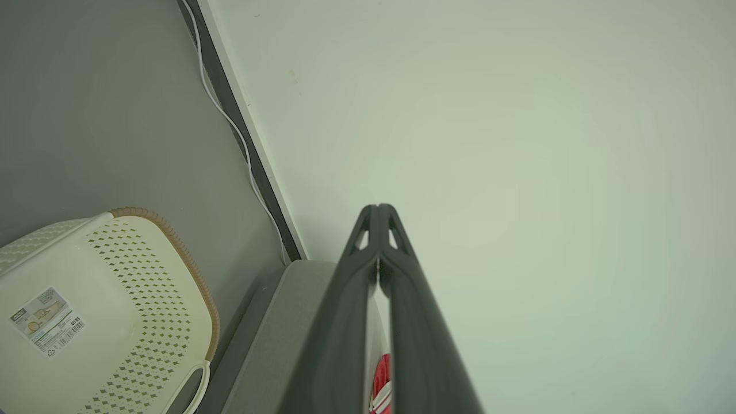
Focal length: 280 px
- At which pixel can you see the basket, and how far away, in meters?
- column 183, row 271, 0.41 metres
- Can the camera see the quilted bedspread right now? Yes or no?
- No.
